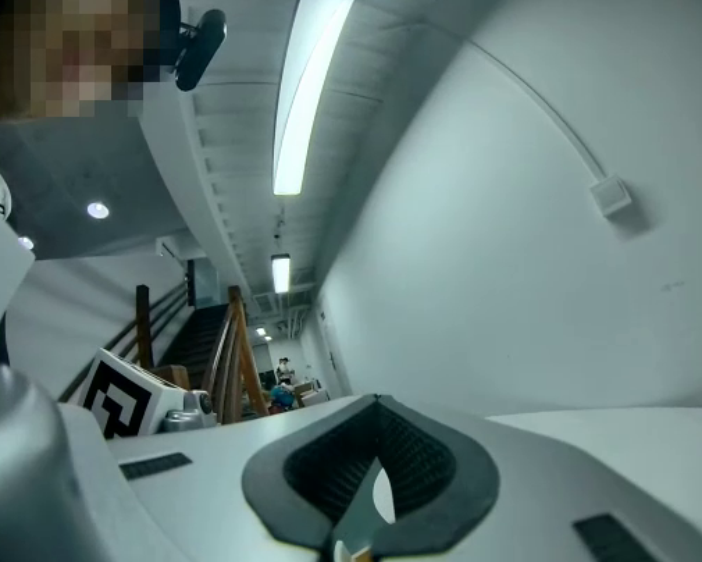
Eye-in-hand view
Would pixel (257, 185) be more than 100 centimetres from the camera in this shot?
Yes
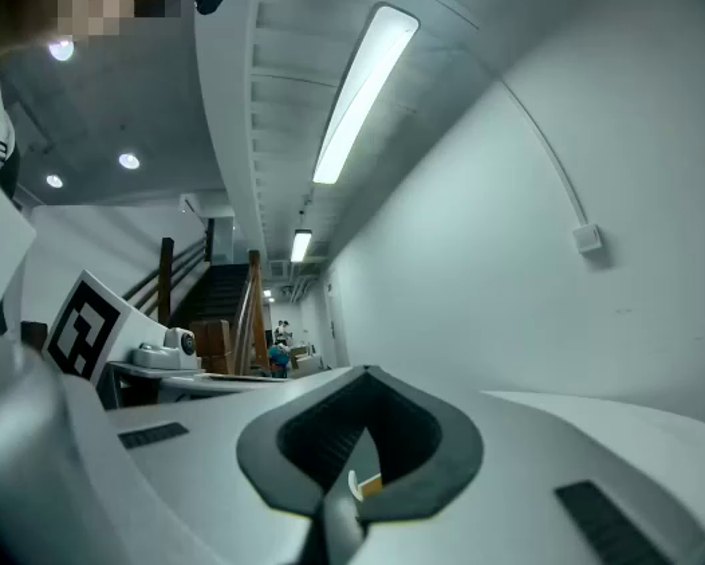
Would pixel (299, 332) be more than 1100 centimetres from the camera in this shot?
No
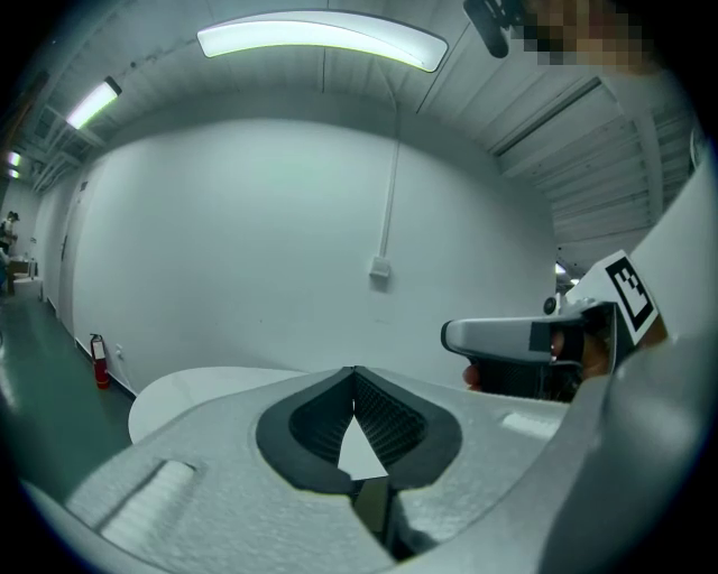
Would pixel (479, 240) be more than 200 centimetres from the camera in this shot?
No
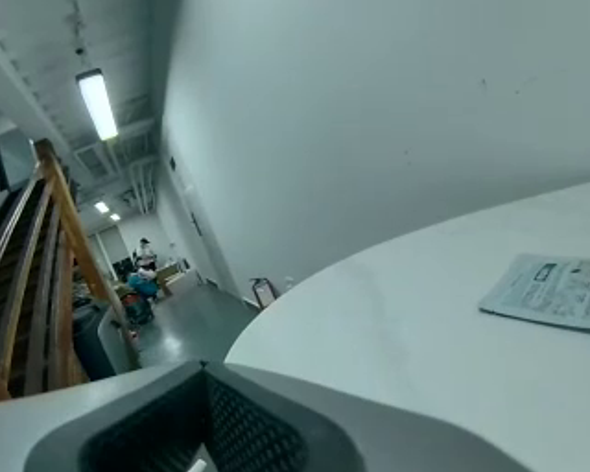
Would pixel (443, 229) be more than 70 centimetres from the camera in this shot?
No
